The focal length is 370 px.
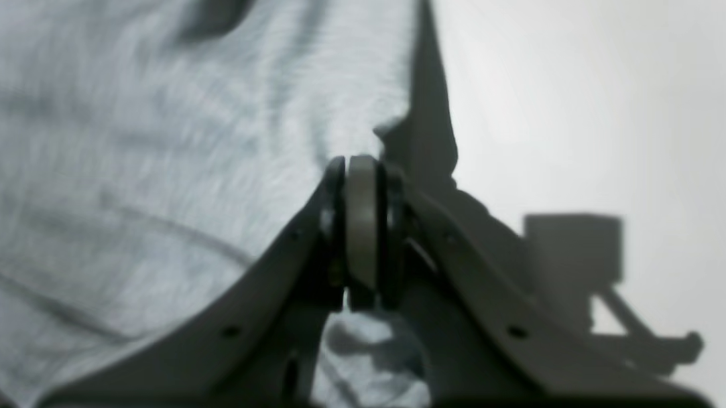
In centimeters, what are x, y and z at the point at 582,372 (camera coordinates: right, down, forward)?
(3.1, 2.4, 5.1)

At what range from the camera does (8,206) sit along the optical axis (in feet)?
0.876

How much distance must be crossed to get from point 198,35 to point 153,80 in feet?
0.135

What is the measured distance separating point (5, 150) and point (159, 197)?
0.425 feet

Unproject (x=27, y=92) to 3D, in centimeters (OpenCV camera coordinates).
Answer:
(-23.0, -7.6, 25.2)

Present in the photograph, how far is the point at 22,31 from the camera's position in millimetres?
246

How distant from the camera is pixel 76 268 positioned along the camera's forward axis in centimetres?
26.0

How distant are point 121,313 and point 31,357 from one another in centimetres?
8.2

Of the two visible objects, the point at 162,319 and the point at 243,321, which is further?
the point at 162,319

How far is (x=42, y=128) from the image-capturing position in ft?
0.836

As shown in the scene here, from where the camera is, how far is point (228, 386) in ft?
0.164

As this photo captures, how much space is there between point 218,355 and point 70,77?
0.280m

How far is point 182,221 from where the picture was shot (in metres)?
0.239

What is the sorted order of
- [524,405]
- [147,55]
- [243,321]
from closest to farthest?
[524,405] < [243,321] < [147,55]

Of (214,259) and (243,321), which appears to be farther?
(214,259)

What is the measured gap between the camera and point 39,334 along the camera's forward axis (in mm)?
268

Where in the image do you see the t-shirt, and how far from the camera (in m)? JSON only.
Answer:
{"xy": [106, 158], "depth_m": 0.247}

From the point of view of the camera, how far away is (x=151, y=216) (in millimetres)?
244
